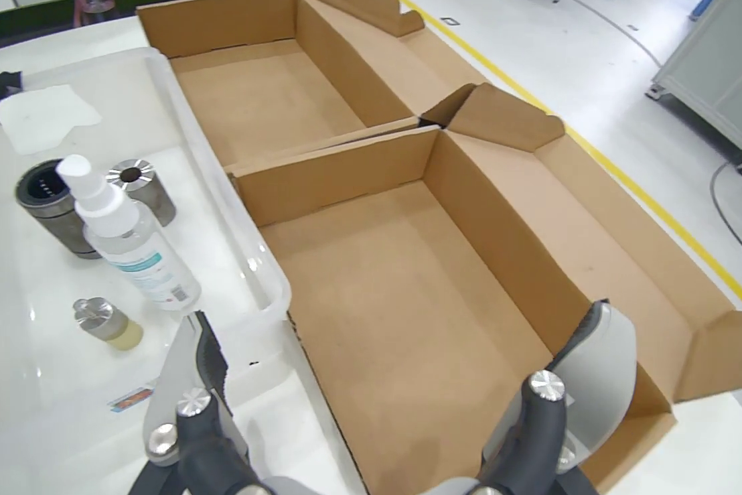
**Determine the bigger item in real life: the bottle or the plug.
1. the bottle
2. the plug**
1. the bottle

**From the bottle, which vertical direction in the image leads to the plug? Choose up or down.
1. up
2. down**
2. down

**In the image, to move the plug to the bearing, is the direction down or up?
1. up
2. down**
1. up

